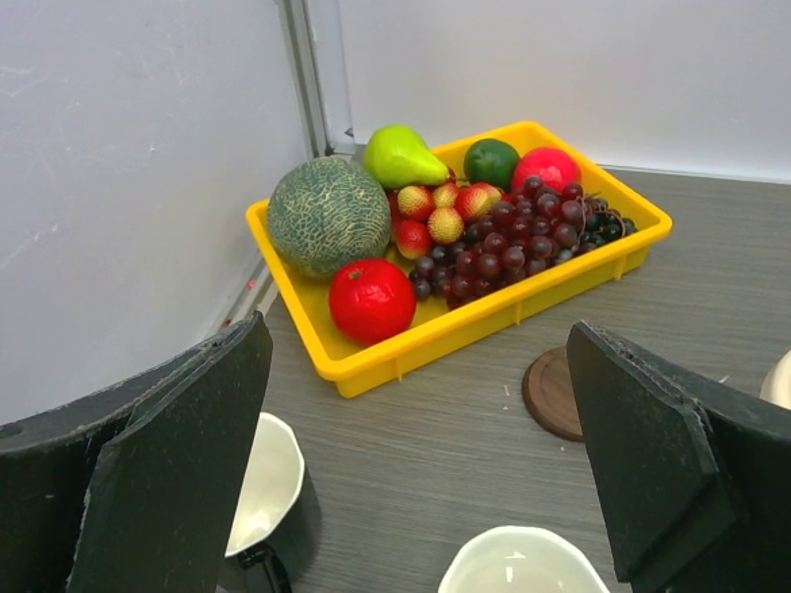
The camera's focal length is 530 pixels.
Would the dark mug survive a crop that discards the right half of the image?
Yes
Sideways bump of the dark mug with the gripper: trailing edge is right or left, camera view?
Right
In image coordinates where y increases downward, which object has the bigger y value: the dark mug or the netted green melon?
The dark mug
